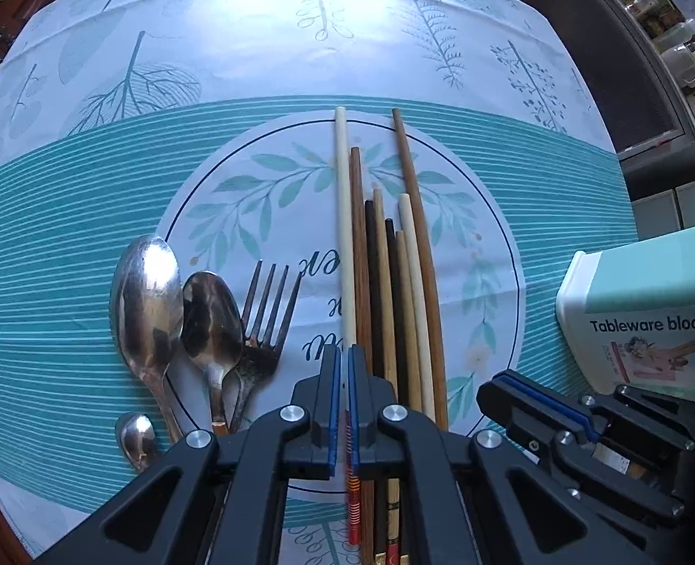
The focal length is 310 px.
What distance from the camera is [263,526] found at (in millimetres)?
43

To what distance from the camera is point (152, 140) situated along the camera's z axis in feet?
0.388

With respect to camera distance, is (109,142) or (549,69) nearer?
(109,142)

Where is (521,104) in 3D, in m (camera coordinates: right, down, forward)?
(0.136, -0.136, 0.178)

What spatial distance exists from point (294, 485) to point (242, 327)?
0.083 metres

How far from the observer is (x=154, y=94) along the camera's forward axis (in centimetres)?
11.8

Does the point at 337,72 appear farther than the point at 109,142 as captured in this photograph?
Yes

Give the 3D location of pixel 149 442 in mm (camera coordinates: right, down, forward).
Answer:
(-92, 76, 105)

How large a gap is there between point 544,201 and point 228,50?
225 mm

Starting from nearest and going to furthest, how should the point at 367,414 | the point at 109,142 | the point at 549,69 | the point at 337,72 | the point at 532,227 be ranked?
the point at 367,414 < the point at 109,142 < the point at 337,72 < the point at 532,227 < the point at 549,69

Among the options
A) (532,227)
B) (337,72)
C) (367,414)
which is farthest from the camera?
(532,227)

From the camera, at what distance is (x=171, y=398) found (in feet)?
0.372

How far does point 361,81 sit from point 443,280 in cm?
12.1

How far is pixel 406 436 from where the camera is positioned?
0.071 metres

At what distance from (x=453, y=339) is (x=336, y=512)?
112 mm

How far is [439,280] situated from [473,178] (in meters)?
0.065

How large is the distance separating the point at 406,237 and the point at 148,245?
11.9cm

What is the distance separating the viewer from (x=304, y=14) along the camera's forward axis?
14.2 cm

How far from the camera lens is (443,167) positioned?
0.505 feet

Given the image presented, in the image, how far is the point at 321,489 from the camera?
126mm

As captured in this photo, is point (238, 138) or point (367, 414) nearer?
point (367, 414)

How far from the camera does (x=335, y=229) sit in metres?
0.137

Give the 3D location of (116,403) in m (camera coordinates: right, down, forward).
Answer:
(-0.111, 0.060, 0.107)
